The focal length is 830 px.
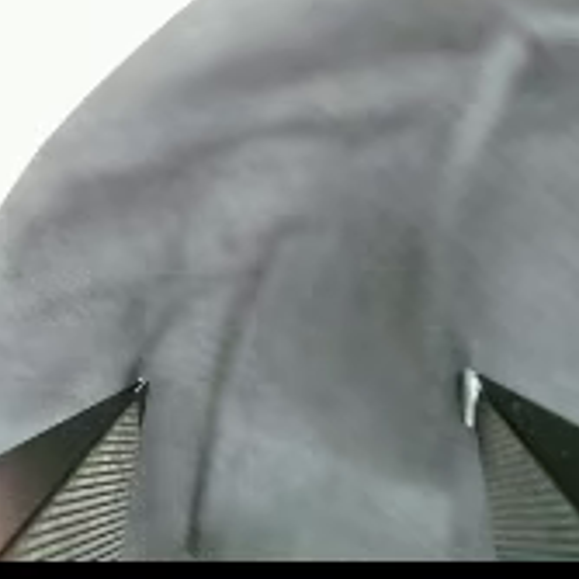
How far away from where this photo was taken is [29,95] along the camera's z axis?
0.169 metres

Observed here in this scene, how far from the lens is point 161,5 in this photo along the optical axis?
16.1 centimetres

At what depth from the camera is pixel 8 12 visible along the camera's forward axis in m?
0.166

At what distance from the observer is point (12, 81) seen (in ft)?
0.555

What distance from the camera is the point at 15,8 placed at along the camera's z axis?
0.544 feet

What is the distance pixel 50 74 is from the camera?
0.551 ft
